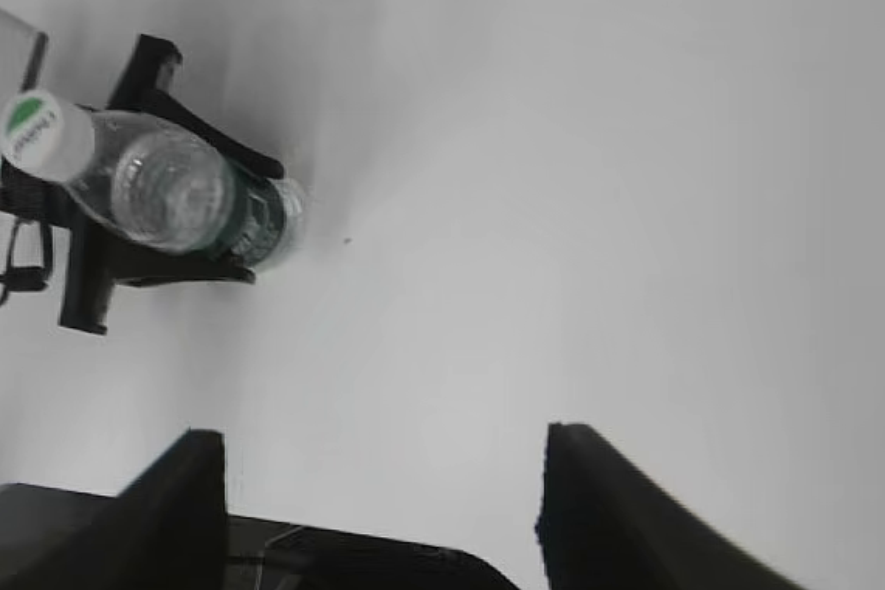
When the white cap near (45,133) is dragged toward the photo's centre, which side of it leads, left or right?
Right
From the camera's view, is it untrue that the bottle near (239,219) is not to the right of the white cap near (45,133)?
Yes
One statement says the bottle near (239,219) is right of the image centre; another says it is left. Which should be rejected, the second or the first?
The first
